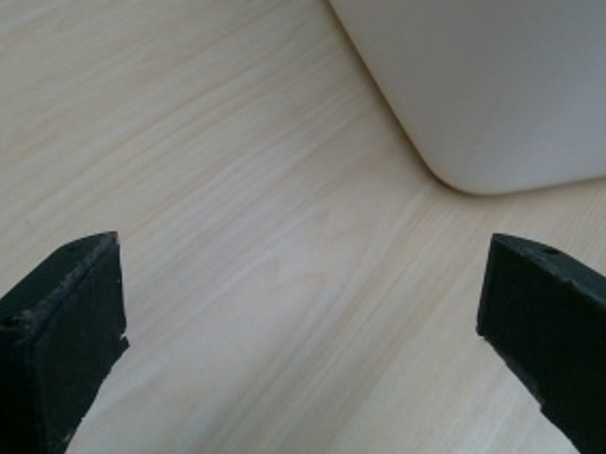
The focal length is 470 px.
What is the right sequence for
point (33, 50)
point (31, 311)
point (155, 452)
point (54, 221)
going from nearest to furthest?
1. point (31, 311)
2. point (155, 452)
3. point (54, 221)
4. point (33, 50)

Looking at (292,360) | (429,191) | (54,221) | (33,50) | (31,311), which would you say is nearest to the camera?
(31,311)

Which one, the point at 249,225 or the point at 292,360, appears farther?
the point at 249,225

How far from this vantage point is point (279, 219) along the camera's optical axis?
23.8 centimetres

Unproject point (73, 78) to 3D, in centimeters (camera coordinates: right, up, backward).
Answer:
(-14.4, 9.4, -28.0)

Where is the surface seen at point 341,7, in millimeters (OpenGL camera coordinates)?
(25, 148, -318)

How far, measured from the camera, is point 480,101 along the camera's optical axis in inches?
8.32

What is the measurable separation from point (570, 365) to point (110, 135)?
0.25 metres

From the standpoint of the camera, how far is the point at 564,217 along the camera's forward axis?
26.2 cm

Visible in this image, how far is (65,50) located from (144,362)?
223 mm

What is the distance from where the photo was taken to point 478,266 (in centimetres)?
23.8

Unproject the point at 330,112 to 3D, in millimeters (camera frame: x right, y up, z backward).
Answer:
(16, 70, -287)

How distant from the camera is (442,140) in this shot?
242mm

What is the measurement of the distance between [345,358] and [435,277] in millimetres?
63

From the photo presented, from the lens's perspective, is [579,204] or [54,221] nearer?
[54,221]

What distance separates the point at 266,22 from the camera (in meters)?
0.34

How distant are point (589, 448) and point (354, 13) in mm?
282

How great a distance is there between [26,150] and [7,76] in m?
0.07

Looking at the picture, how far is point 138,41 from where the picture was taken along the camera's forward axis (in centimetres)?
30.7

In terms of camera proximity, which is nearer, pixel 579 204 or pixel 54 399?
pixel 54 399

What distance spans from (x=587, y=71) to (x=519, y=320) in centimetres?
14.3

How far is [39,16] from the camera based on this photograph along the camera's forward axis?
312 millimetres

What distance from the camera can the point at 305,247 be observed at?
0.758 feet
